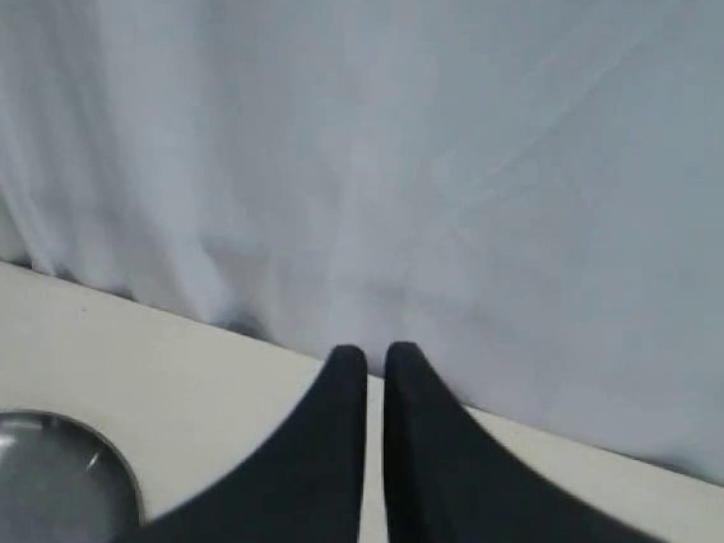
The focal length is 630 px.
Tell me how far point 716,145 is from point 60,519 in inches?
20.71

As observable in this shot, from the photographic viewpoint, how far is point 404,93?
402 millimetres

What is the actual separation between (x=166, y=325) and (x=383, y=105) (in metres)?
0.354

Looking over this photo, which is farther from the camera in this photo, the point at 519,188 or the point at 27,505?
the point at 27,505

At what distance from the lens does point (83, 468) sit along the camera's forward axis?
1.713 feet

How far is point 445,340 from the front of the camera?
0.550 meters

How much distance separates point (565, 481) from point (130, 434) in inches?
14.75

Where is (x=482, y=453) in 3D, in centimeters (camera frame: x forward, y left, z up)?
(7.8, -1.5, -2.2)

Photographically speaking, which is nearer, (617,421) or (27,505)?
(27,505)

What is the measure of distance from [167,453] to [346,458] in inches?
20.14

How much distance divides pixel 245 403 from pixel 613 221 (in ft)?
1.160

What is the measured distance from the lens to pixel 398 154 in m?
0.436

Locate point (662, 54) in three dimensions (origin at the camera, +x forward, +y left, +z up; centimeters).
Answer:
(33.8, -16.2, 11.7)

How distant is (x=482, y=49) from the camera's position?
0.366 m

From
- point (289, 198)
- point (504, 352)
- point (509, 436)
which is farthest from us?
point (509, 436)

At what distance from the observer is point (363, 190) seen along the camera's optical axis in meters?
0.467

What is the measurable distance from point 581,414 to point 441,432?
0.517m

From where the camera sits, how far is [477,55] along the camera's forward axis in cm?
37.0

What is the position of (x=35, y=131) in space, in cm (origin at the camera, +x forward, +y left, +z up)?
(54.5, 28.5, 12.2)

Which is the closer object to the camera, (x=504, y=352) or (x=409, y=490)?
(x=409, y=490)

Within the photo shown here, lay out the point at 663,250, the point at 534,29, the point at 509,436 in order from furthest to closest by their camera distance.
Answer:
1. the point at 509,436
2. the point at 663,250
3. the point at 534,29

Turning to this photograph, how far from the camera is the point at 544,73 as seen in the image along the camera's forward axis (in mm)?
365

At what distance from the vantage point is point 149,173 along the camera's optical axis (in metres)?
0.530
